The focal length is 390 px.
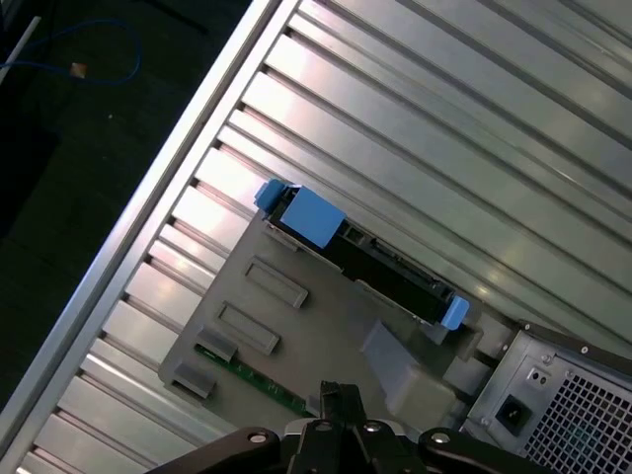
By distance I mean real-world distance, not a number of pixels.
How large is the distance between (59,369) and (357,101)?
0.358 m

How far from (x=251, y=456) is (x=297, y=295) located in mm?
235

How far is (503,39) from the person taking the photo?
0.348 metres

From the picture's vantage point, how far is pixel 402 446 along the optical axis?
4.05 inches

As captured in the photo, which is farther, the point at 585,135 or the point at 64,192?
the point at 64,192

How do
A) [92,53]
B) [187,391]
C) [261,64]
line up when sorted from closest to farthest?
1. [187,391]
2. [261,64]
3. [92,53]

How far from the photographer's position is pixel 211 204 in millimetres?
346

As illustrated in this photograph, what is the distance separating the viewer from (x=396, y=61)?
34.8 centimetres

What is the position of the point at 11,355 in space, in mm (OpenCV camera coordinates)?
(-936, 347, 1184)

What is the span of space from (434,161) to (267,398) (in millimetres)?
257

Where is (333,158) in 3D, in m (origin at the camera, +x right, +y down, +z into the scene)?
(0.015, -0.074, 0.349)

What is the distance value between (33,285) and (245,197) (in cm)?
116.7

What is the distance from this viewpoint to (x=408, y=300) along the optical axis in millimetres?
194

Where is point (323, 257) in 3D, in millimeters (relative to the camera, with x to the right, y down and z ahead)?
(3, 8, 193)

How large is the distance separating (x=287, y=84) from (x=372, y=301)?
207mm

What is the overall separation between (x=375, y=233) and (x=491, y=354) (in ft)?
0.501

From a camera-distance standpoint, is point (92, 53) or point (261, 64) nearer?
point (261, 64)

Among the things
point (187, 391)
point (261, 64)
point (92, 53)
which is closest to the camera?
point (187, 391)

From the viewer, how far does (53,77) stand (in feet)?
3.804

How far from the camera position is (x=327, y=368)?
0.341m

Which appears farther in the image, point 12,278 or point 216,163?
point 12,278

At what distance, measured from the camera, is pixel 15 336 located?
1182mm

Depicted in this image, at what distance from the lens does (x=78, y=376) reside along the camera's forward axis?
346mm
